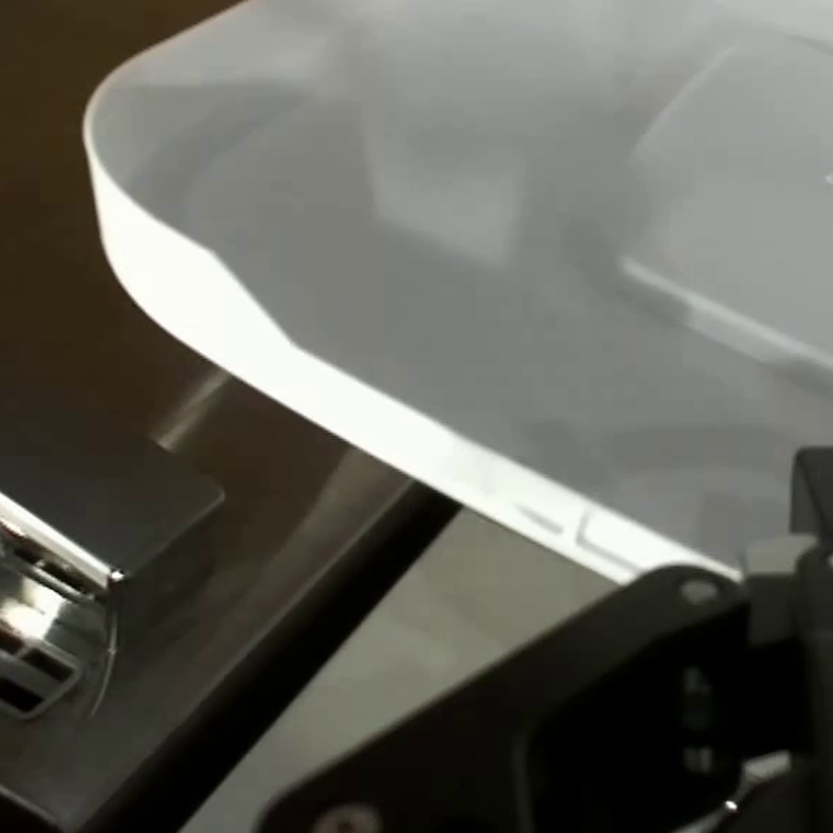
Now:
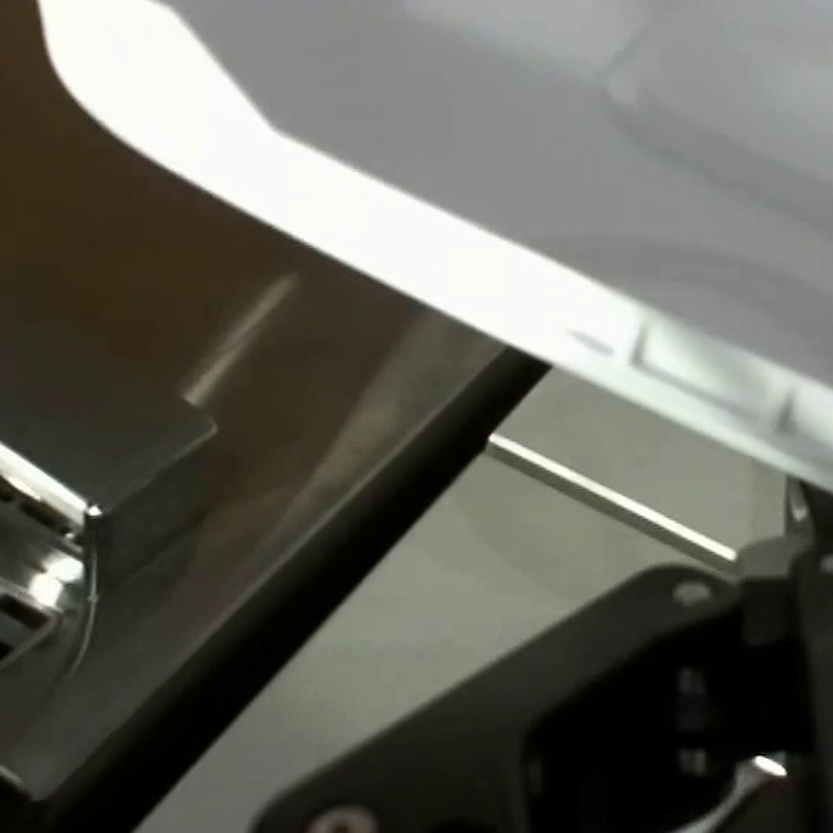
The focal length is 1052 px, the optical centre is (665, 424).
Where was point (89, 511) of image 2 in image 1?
[113, 575]
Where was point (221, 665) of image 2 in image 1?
[227, 711]
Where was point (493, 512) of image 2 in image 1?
[474, 565]
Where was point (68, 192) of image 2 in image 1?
[79, 264]
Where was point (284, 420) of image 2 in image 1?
[282, 481]
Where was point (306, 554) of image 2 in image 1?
[303, 607]
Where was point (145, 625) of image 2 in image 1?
[160, 676]
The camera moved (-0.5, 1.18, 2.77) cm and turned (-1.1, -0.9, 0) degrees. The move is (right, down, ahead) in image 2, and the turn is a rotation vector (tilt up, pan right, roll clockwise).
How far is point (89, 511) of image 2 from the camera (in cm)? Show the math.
Same point in image 1: (113, 575)
Lens distortion: small
With the camera's turn undone = (113, 575) rotated by (1.1, 0.9, 0) degrees = (135, 553)
Parallax in x = 135 - 89 = 46 px
Pixels from centre = 135 - 665 = -530 px
Depth = (focal length * move right - pixels from centre * move ahead) / parallax = (1052 * (-0.5) - (-530) * 2.77) / 46 = (-526 - (-1468.1)) / 46 = 942.1 / 46 = 20.5 cm
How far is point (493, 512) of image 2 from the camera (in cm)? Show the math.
Same point in image 1: (474, 565)
Lens distortion: small
With the camera's turn undone = (474, 565) rotated by (1.1, 0.9, 0) degrees = (491, 544)
Parallax in y = 544 - 512 = 32 px
Pixels from centre = 544 - 424 = 120 px
Depth = (focal length * move down - pixels from centre * move ahead) / parallax = (1052 * 1.18 - 120 * 2.77) / 32 = (1241.36 - 332.4) / 32 = 908.96 / 32 = 28.4 cm
